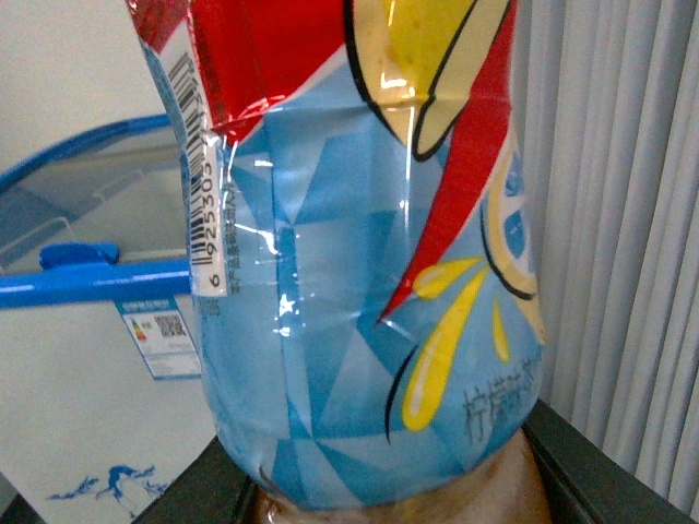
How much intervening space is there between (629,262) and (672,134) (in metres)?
0.154

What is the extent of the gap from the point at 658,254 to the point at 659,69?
19.5 cm

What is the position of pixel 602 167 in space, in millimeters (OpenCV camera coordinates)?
(309, -122, 528)

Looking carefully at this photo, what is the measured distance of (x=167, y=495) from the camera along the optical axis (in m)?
0.066

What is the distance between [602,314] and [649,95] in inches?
11.35

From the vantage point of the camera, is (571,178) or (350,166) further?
(571,178)

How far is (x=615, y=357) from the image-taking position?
594mm

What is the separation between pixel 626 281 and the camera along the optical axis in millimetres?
532

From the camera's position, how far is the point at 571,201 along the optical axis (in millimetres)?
603

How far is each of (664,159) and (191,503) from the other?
549 millimetres

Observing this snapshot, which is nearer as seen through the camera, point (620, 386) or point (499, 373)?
point (499, 373)

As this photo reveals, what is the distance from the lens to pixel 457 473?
0.216 feet

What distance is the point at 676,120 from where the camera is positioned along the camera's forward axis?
16.90 inches

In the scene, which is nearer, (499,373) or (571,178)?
(499,373)

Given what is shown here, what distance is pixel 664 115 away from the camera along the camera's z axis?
43.9 centimetres

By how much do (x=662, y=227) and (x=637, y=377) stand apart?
0.648 feet

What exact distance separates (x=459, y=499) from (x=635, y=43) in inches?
20.87

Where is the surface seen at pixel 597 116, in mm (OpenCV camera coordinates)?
(295, -180, 513)

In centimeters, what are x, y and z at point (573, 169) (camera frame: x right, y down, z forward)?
(30.3, -13.2, 58.5)

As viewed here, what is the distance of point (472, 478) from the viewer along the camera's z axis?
68 mm

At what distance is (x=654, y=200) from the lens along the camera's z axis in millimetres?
477
